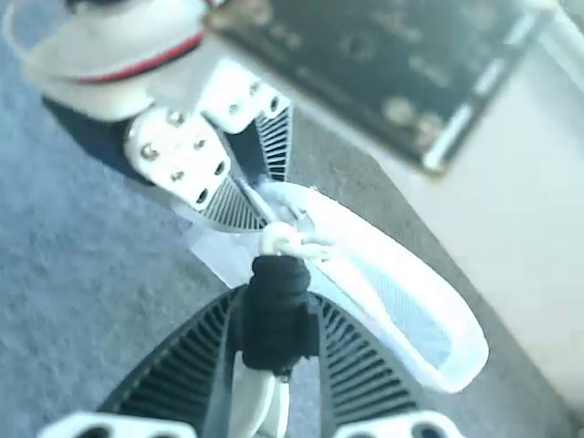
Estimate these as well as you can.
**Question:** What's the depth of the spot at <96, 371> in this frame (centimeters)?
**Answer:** 26.7 cm.

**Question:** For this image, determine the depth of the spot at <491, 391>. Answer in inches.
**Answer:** Somewhere near 18.7 in.

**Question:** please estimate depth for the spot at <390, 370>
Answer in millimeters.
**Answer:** Estimated at 90 mm.

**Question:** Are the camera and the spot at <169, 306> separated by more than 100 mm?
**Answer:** Yes.

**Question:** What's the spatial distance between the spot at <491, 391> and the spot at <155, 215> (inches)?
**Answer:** approx 16.4 in

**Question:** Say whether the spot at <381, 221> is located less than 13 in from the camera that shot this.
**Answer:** No.

